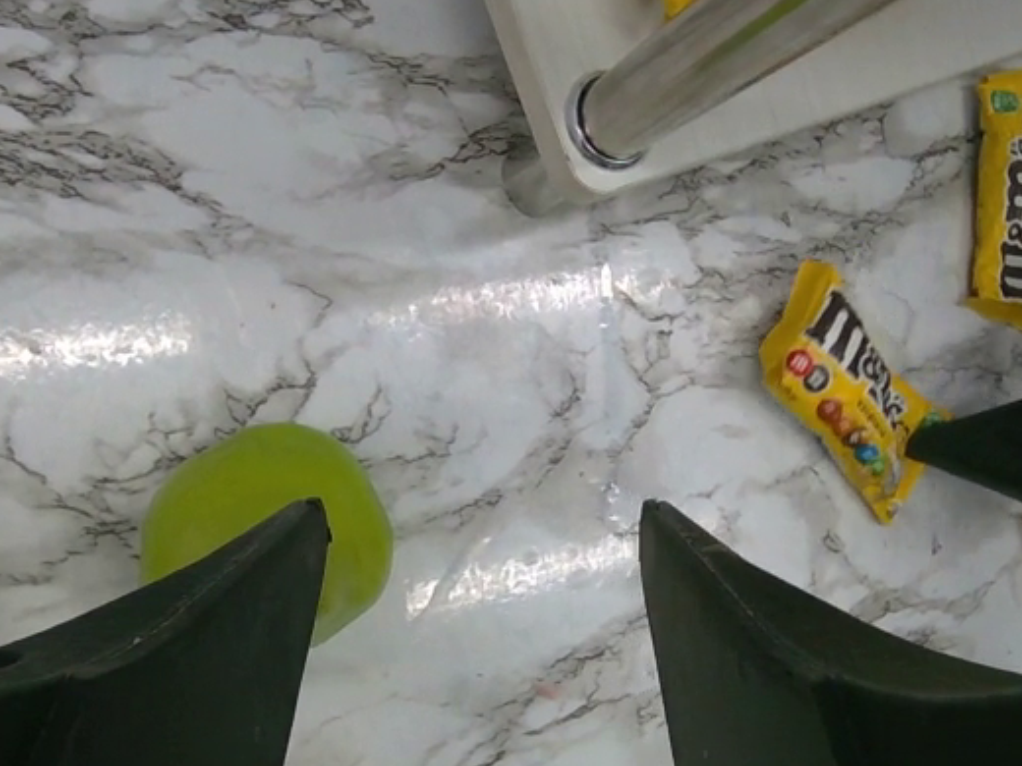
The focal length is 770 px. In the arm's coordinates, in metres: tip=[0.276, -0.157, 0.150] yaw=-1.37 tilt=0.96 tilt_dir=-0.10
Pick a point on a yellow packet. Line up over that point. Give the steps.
Yellow packet: at (824, 368)
Spot straight below the gripper: (373, 490)
Gap right in the image ≈ 0.199 m
Gap up in the image ≈ 0.045 m
Image right, in the arm's axes = (cos(yaw), sin(yaw)) = (cos(-1.37), sin(-1.37)) = (0.199, -0.980)
Image up, in the arm's axes = (-sin(yaw), cos(yaw)) = (0.980, 0.199)
Move = gap right · image right + gap up · image up = 0.199 · (0.199, -0.980) + 0.045 · (0.980, 0.199) = (0.084, -0.186) m
Goal = tip + move = (0.276, -0.157) + (0.084, -0.186) = (0.360, -0.343) m
Distance to move = √(0.084² + (-0.186)²) = 0.204 m
Lined up before moving (within 0.02 m)? 0.204 ≥ 0.02, so no
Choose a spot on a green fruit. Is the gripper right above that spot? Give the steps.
Green fruit: at (264, 470)
Spot straight below the gripper: (373, 490)
Gap right in the image ≈ -0.033 m
Gap up in the image ≈ 0.008 m
Image right, in the arm's axes = (cos(yaw), sin(yaw)) = (cos(-1.37), sin(-1.37)) = (0.199, -0.980)
Image up, in the arm's axes = (-sin(yaw), cos(yaw)) = (0.980, 0.199)
Move = gap right · image right + gap up · image up = -0.033 · (0.199, -0.980) + 0.008 · (0.980, 0.199) = (0.001, 0.034) m
Goal = tip + move = (0.276, -0.157) + (0.001, 0.034) = (0.277, -0.123) m
Distance to move = √(0.001² + 0.034²) = 0.034 m
Lined up (within 0.02 m)? 0.034 ≥ 0.02, so no
